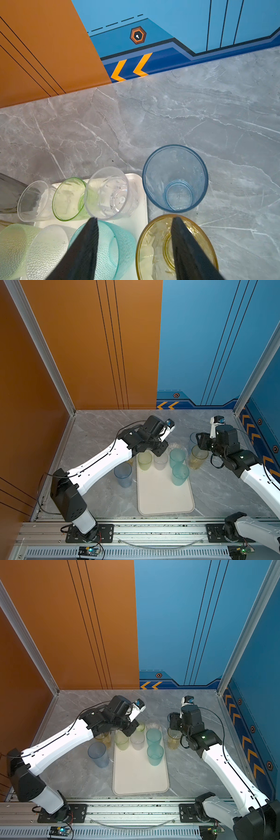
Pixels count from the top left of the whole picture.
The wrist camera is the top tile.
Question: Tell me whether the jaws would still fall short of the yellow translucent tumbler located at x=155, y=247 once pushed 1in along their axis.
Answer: yes

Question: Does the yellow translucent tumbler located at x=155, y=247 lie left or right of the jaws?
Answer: Looks like right.

